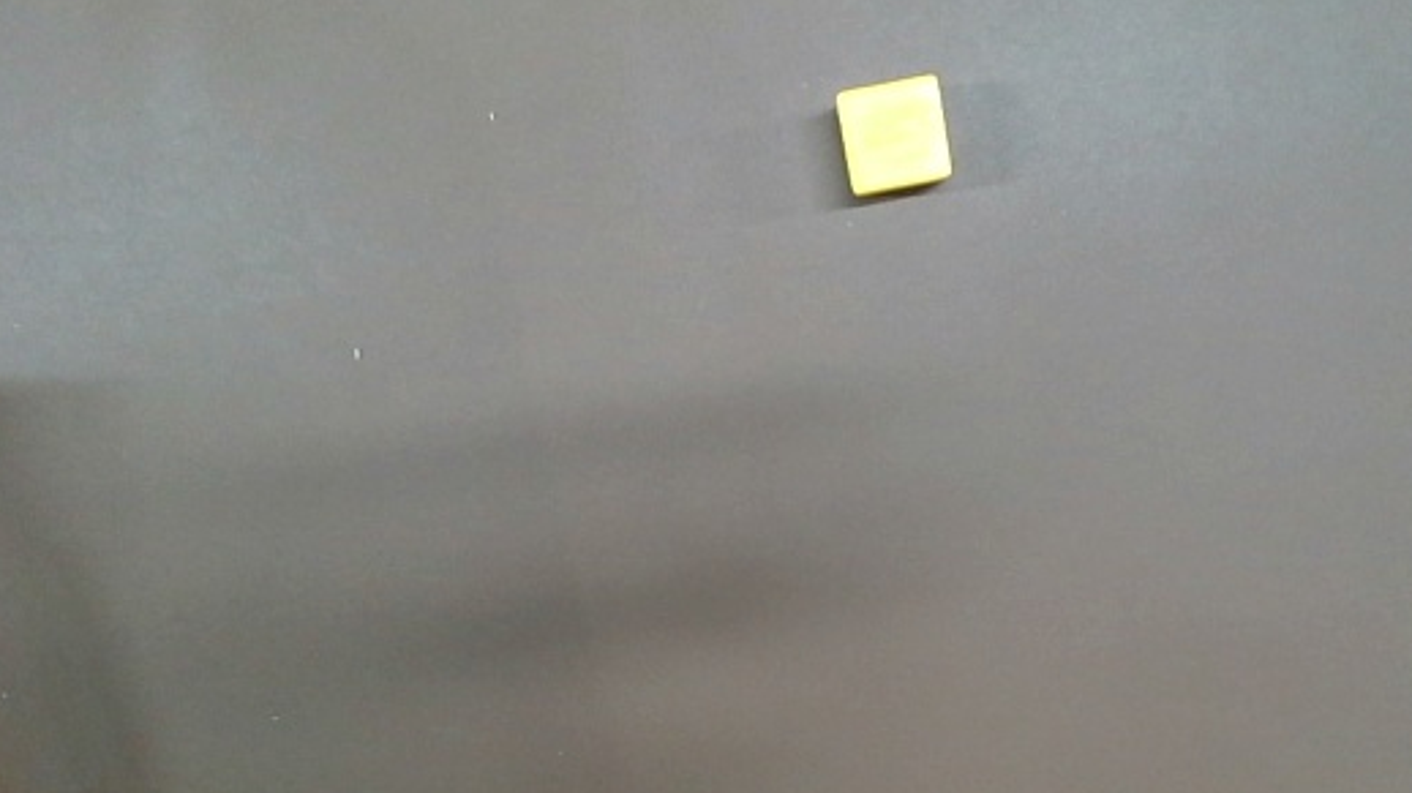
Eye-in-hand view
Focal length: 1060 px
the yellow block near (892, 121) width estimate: 5.1 cm
